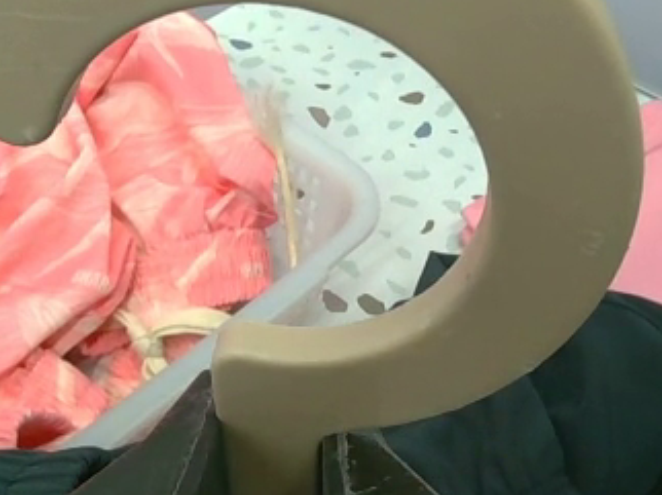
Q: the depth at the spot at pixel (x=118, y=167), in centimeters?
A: 47
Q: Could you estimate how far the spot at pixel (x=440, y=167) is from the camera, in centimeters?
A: 57
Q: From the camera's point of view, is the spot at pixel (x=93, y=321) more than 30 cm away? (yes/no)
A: Yes.
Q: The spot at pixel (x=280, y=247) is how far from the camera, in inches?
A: 18
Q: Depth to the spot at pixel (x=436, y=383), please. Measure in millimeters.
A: 102
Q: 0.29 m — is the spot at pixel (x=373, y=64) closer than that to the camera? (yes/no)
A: No.
